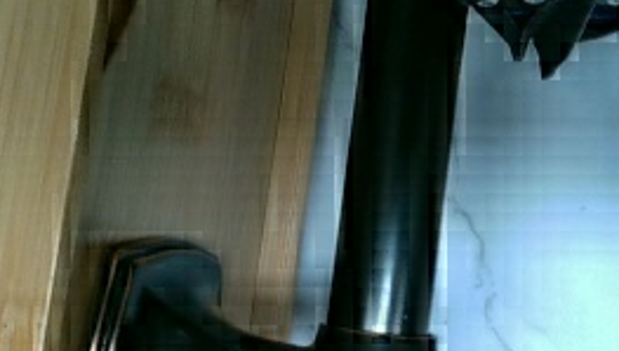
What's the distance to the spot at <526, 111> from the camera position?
23.2 cm.
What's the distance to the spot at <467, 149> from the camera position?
23.7 cm.
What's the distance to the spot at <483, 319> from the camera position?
23.0 cm.
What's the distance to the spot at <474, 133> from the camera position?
23.6 cm.
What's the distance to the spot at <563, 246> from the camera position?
22.5 cm.
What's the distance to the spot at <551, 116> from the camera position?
22.9 cm.
